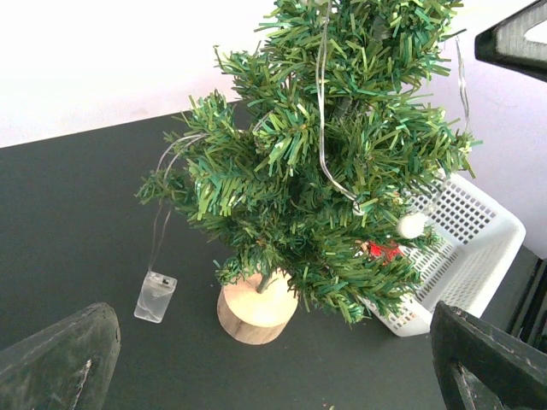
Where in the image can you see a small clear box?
(156, 296)

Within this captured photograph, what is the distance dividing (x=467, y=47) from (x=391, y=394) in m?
0.717

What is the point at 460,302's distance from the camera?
0.452 m

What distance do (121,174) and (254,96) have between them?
41.0cm

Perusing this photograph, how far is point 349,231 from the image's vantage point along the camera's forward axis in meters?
0.265

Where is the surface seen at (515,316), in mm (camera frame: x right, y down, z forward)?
(416, 188, 573)

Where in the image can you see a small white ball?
(411, 225)

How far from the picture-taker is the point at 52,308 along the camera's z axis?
0.379 meters

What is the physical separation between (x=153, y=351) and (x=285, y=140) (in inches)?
12.17

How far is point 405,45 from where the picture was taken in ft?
0.616

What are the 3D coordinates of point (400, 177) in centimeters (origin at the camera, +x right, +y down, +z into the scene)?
(7.5, -1.8, 20.0)

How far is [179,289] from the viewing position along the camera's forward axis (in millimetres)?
438

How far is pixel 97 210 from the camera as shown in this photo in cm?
48.7

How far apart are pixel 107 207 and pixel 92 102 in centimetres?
20.5

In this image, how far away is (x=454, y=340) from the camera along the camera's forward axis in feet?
0.269

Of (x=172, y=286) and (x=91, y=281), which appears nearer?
(x=172, y=286)

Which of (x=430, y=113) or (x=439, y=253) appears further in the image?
(x=439, y=253)

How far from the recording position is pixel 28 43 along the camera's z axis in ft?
1.501

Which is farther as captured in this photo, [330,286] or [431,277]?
[431,277]
